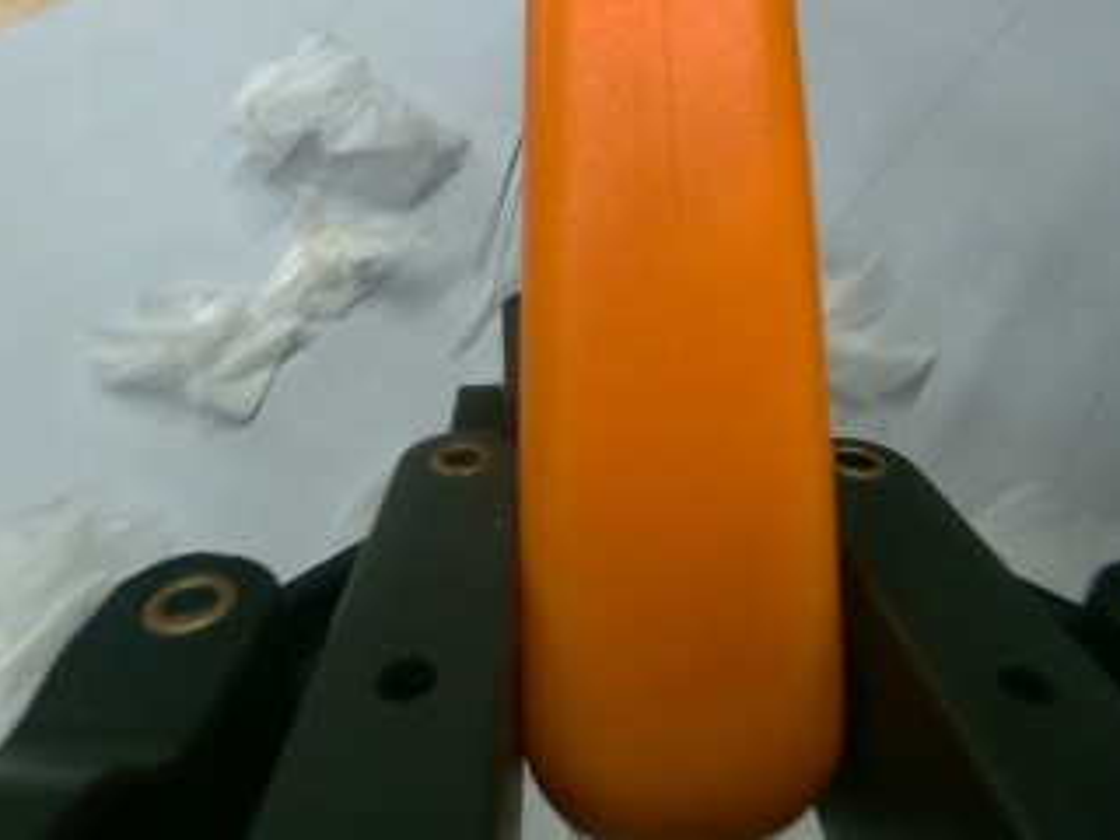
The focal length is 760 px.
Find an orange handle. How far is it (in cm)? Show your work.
Pixel: (680, 516)
Opposite edges: (523, 418), (827, 418)
Span in the image = 827 - 523 = 304 px
Actual span ~ 2.8 cm
Distance = focal length * actual span / span in the image = 760 * 2.8 / 304 = 7.0 cm
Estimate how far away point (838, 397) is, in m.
0.213
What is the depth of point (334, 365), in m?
0.212
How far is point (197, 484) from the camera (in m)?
0.192
